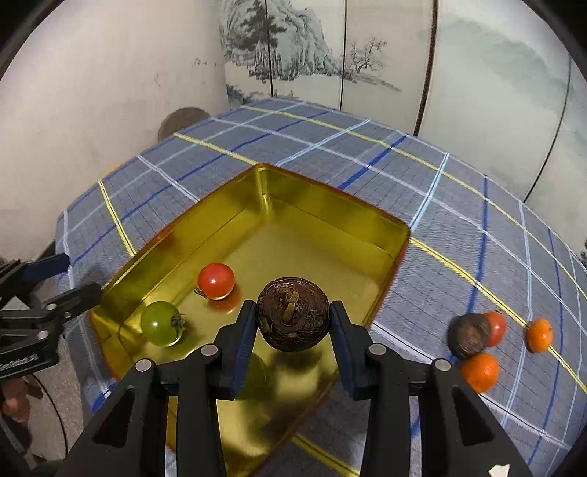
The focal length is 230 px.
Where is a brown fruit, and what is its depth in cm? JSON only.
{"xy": [293, 315], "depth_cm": 10.3}
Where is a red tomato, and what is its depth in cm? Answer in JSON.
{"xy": [217, 280], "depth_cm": 17.1}
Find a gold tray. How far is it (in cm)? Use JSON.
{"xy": [330, 216], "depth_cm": 22.9}
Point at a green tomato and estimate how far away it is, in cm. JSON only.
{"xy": [162, 323], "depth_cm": 14.2}
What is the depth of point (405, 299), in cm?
18.3
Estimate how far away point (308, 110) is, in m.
0.503
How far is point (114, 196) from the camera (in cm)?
30.5
